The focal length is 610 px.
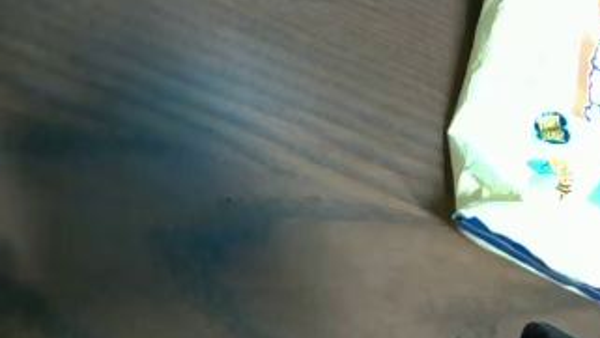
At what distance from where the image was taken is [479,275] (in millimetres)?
238

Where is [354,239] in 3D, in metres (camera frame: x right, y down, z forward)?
(0.018, 0.024, 0.217)

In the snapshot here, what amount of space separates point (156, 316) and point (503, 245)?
124 mm

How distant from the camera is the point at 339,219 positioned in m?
0.216

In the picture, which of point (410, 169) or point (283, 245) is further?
point (410, 169)

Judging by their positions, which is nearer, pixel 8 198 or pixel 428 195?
pixel 8 198

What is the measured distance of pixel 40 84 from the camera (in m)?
0.177

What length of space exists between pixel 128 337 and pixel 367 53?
0.140 m

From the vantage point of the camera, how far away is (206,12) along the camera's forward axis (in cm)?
21.3

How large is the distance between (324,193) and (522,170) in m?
0.072

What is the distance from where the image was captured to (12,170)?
0.549 feet

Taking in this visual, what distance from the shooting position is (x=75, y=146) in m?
0.178

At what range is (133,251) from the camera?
0.585 feet

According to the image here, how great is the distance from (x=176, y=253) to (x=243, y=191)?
1.23 inches

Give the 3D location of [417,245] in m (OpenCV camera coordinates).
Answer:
(0.041, 0.027, 0.229)

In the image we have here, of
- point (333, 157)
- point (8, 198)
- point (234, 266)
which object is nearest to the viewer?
point (8, 198)

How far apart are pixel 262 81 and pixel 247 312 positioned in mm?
80

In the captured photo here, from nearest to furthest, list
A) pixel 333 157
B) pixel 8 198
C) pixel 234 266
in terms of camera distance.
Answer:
pixel 8 198 < pixel 234 266 < pixel 333 157

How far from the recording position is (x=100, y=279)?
0.172m

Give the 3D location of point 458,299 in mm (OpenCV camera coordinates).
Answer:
(56, 47, 231)

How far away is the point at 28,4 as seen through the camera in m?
0.182

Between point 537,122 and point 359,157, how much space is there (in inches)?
2.58

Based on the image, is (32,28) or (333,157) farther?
(333,157)
